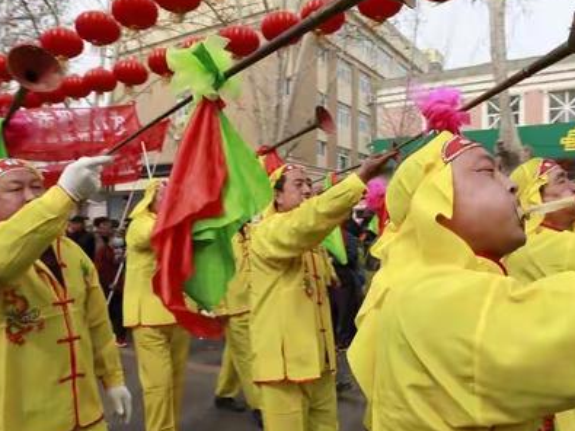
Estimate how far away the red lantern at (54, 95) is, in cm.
665.6
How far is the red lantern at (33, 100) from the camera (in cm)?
689.6
